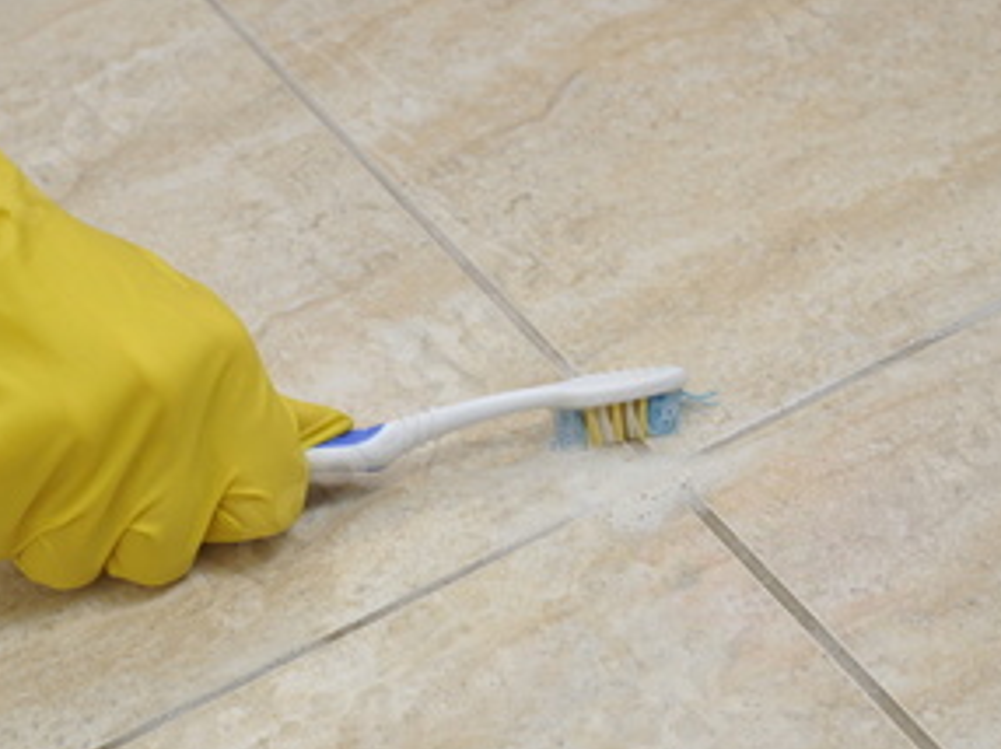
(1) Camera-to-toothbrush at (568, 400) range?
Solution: Along the camera's viewing axis, the toothbrush at (568, 400) is 65.9 cm out.
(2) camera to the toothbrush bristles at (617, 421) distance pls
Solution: The depth of the toothbrush bristles at (617, 421) is 66.6 cm.
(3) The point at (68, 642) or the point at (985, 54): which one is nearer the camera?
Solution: Comparing the point at (68, 642) with the point at (985, 54), the nearer to the camera is the point at (68, 642).
